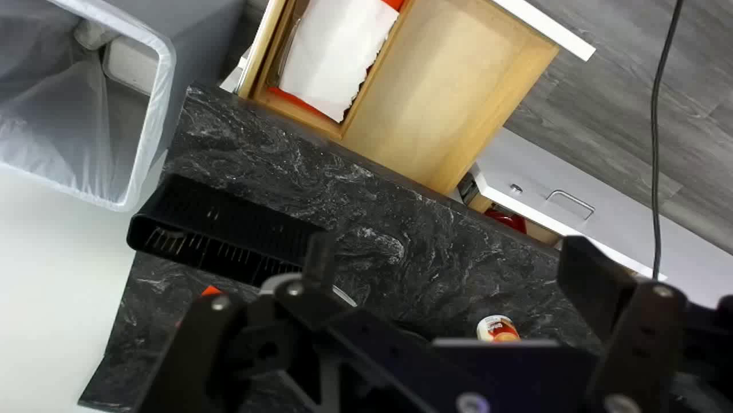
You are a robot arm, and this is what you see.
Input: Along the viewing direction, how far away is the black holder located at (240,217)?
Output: Looking through the camera, the black holder located at (240,217) is about 0.604 meters away.
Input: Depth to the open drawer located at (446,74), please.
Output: From the lens, the open drawer located at (446,74) is about 0.689 meters away.
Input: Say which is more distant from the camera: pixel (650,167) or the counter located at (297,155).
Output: Of pixel (650,167) and the counter located at (297,155), the one farther from the camera is pixel (650,167).
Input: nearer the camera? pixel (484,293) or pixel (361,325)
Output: Comparing how far pixel (484,293) and pixel (361,325) are from the camera, the nearer is pixel (361,325).
